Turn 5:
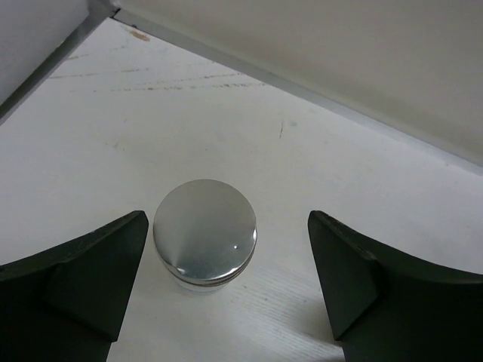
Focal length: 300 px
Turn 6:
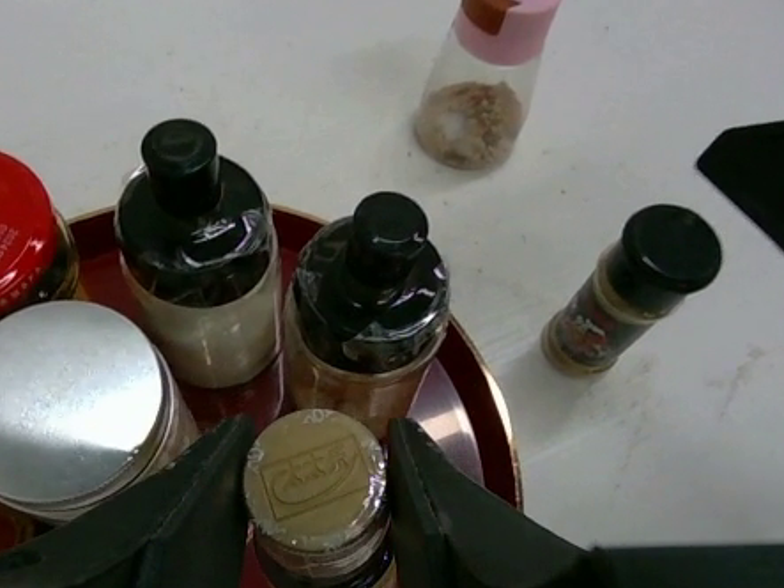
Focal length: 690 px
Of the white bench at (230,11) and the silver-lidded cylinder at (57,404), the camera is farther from the white bench.
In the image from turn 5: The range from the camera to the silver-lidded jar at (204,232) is 15.8 cm.
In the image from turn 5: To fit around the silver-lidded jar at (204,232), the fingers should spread 5.6 cm.
